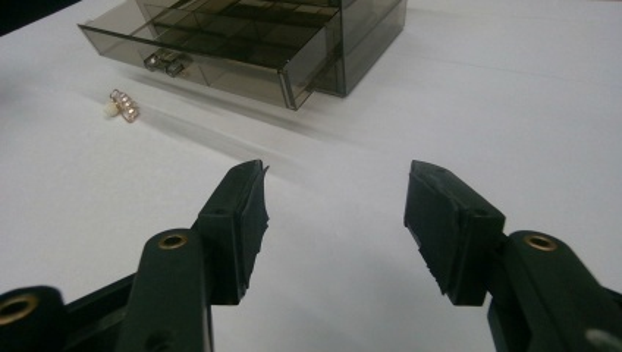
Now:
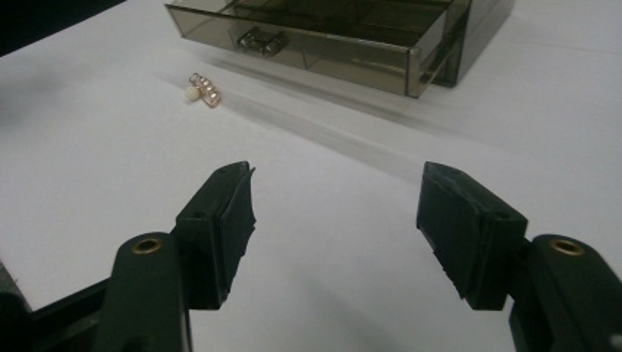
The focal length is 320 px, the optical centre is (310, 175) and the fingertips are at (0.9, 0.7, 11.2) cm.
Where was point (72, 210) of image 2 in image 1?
out of view
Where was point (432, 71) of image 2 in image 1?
[314, 84]
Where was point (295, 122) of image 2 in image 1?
[205, 134]
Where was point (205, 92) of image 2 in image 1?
[123, 107]
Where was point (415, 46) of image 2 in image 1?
[284, 68]
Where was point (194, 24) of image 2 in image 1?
[109, 44]
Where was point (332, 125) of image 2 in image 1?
[237, 135]
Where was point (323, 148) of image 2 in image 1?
[226, 157]
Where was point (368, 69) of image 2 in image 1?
[265, 82]
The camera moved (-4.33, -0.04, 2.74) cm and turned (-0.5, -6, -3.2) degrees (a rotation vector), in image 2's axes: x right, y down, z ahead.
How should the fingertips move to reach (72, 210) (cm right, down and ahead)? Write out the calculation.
Same point in image 1: out of view, so can't triangulate
Estimated depth ≈ 20.8 cm
Right of the camera = (x - centre x) × depth / focal length = (72 - 310) × 20.8 / 320 = -15.5 cm
Down from the camera = (y - centre y) × depth / focal length = (210 - 175) × 20.8 / 320 = 2.3 cm
From the fingertips = (right, down, depth) - fingertips = (-15.5, 2.3, 20.8) - (0.9, 0.7, 11.2) = (-16.4, 1.6, 9.6) cm
Between the fingers? no
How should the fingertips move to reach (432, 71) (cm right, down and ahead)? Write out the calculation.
Same point in image 1: (314, 84)
Lens distortion: small
Corrected for the turn = (314, 84) rotated by (0.5, 6, 3.2) degrees = (353, 82)
Shift in x = 353 - 432 = -79 px
Pixels from centre = 353 - 310 = 43 px
Depth = (focal length × move right - pixels from centre × move ahead) / shift = (320 × (-4.33) - 43 × 2.74) / (-79) = (-1385.6 - 117.82) / (-79) = -1503.42 / (-79) = 19.0 cm
Right of the camera = (x - centre x) × depth / focal length = (432 - 310) × 19.0 / 320 = 7.2 cm
Down from the camera = (y - centre y) × depth / focal length = (71 - 175) × 19.0 / 320 = -6.2 cm
From the fingertips = (right, down, depth) - fingertips = (7.2, -6.2, 19.0) - (0.9, 0.7, 11.2) = (6.3, -6.9, 7.8) cm
Between the fingers? no
